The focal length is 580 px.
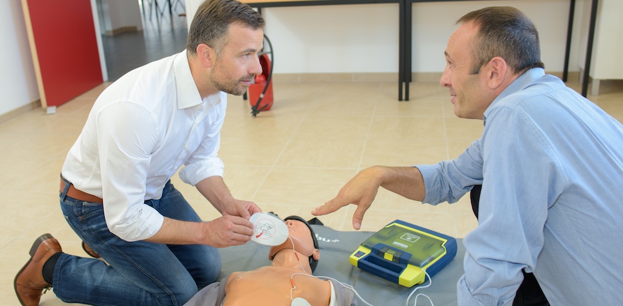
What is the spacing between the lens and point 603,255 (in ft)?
3.89

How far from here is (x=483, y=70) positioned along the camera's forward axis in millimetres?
1366

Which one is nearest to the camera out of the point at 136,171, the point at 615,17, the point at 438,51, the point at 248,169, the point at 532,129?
the point at 532,129

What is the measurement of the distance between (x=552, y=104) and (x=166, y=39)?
274 inches

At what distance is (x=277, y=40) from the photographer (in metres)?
5.01

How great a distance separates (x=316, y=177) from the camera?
2.96 m

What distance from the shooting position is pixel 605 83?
443 centimetres

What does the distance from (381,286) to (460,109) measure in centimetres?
73

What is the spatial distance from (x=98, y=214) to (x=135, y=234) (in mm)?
227

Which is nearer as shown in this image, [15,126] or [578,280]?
[578,280]

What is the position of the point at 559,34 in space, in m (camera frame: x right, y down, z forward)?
(1.94, -0.93, 4.51)

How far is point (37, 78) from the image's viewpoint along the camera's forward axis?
14.1 ft

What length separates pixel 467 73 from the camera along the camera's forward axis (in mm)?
1395

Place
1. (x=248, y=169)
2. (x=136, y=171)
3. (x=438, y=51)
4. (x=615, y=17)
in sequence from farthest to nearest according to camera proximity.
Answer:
1. (x=438, y=51)
2. (x=615, y=17)
3. (x=248, y=169)
4. (x=136, y=171)

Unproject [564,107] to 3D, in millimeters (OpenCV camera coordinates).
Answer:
(531, -95, 1208)

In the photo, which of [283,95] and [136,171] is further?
[283,95]

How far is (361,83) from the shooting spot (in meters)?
4.92

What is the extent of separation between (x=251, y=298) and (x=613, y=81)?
3910 mm

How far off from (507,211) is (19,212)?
230cm

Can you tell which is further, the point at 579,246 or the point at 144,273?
the point at 144,273

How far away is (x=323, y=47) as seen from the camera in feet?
16.2

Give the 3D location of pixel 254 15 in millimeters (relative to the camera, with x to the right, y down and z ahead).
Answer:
(-167, -403, 1688)

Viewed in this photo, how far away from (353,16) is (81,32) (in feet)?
7.41
